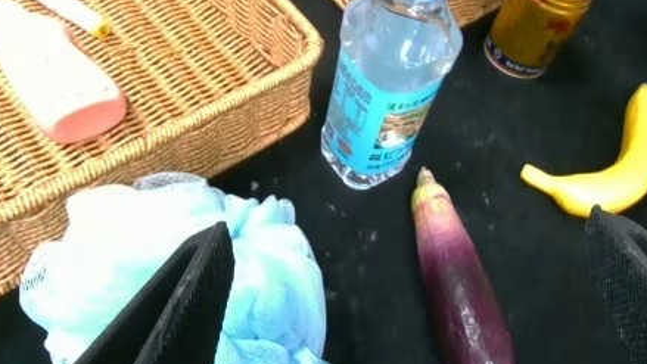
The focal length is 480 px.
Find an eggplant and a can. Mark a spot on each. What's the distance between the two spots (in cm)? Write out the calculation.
Eggplant: at (475, 339), depth ≈ 28.4 cm
Can: at (544, 8), depth ≈ 38.4 cm
Gap across the image ≈ 26.2 cm
Depth gap = 38.4 - 28.4 = 10.0 cm
Straight-line distance = √(gap across the image² + depth gap²) = √(26.2² + 10.0²) = 28.0 cm
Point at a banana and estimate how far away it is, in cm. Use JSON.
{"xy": [612, 189], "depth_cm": 37.1}
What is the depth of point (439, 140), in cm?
38.9
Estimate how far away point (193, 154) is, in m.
0.30
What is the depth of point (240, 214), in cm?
23.3
